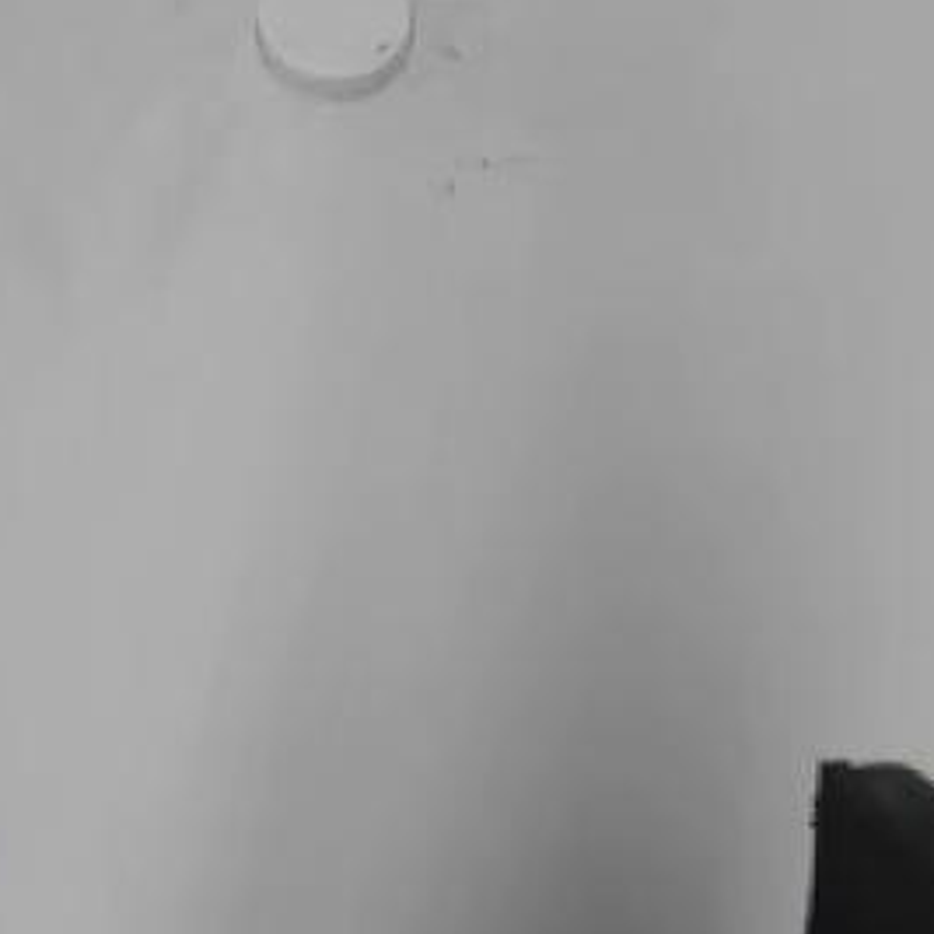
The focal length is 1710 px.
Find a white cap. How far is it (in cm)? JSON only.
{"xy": [334, 8], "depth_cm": 42.1}
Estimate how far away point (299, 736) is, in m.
0.362
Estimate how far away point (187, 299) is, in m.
0.395
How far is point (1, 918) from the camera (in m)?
0.347
